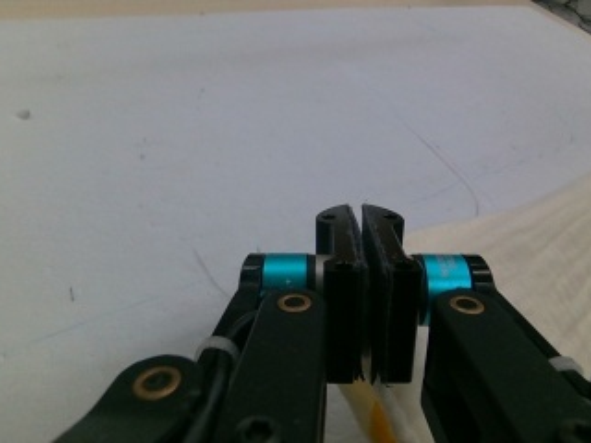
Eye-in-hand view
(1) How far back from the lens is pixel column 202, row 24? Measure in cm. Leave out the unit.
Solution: 27.5
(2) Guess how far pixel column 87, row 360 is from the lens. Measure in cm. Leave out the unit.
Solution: 12.4
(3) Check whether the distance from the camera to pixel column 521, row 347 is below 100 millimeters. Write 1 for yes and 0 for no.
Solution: 1
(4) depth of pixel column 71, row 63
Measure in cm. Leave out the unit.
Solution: 22.1
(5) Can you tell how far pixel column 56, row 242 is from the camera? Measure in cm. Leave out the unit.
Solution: 14.8
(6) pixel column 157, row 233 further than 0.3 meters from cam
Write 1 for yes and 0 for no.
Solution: 0
